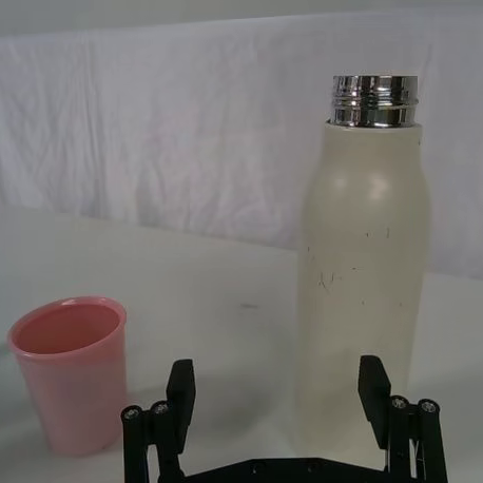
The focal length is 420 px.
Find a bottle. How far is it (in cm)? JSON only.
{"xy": [366, 218], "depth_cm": 19.3}
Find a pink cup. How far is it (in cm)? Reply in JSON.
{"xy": [71, 353], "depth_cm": 22.9}
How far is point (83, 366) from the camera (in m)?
0.236
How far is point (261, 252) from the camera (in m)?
0.579
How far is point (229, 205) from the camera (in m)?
0.670
